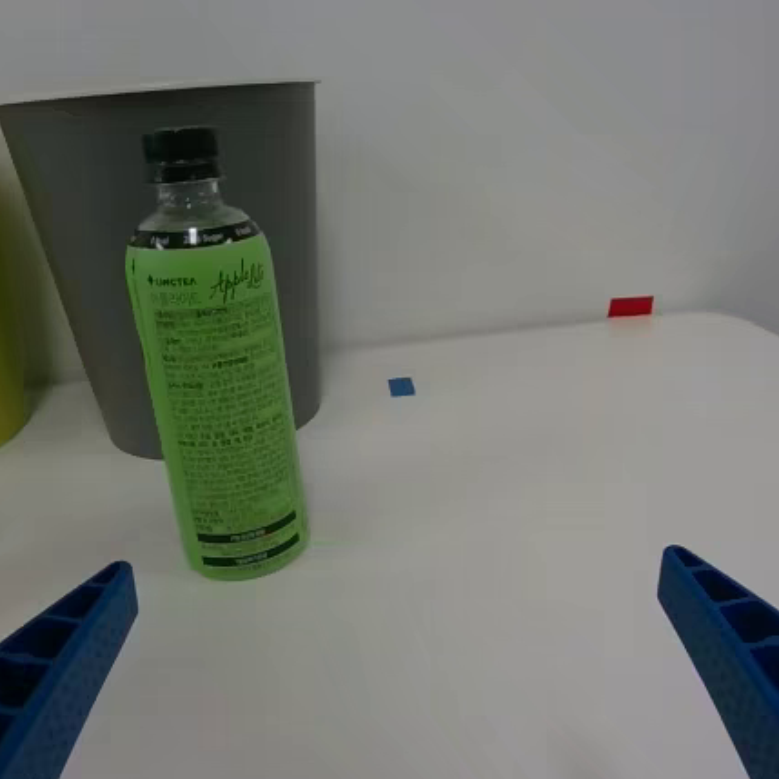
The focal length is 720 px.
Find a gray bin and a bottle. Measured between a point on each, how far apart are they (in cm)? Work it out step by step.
Gray bin: pixel (82, 178), depth: about 39.0 cm
Bottle: pixel (202, 296), depth: about 29.2 cm
Offset in the image plane: about 12.0 cm
Depth offset = 39.0 - 29.2 = 9.8 cm
Straight-line distance = sqrt(offset in the image plane^2 + depth offset^2) = sqrt(12.0^2 + 9.8^2) = 15.5 cm
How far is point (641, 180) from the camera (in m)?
0.64
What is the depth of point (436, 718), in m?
0.26
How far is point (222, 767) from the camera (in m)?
0.25
